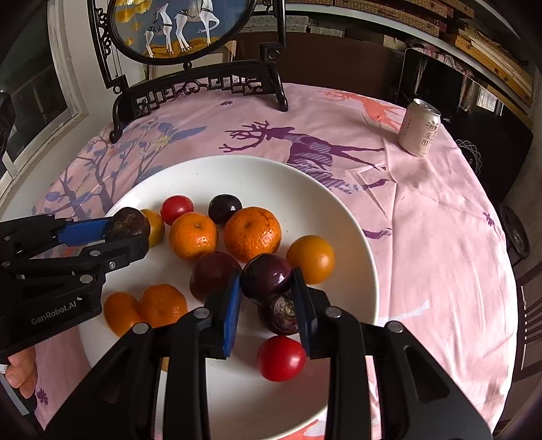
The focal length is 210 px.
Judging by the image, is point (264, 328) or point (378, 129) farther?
point (378, 129)

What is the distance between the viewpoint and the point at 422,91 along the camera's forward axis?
2.041 feet

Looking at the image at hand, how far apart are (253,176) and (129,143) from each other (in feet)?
0.994

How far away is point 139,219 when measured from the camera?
0.452 feet

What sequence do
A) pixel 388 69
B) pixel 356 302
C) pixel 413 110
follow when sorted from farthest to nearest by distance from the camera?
1. pixel 388 69
2. pixel 413 110
3. pixel 356 302

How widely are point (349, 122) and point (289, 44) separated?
31.24 inches

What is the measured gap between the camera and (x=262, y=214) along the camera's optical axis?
158 millimetres

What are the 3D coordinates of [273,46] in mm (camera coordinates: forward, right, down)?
(306, 10, -347)

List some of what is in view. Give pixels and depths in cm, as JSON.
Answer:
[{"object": "pale drink can", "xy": [419, 126], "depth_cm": 24.0}, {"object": "glossy purple plum", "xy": [266, 278], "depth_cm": 11.0}, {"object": "red cherry tomato", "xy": [177, 209], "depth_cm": 17.7}, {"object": "smooth orange fruit", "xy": [310, 259], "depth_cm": 13.8}, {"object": "dark carved stand", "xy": [200, 84], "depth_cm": 36.0}, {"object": "pink patterned cloth", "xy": [423, 216], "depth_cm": 19.7}]

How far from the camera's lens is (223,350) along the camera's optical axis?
2.51 inches

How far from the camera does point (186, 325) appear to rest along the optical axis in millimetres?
67

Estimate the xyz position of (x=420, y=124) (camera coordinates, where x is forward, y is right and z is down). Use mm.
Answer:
(236, 239, -153)

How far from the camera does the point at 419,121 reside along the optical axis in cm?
23.6

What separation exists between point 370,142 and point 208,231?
0.283 m

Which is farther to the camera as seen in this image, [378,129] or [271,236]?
[378,129]

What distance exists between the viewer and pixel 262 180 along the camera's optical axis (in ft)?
0.675

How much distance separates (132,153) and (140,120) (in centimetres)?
15.0

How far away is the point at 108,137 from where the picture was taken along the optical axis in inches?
14.29
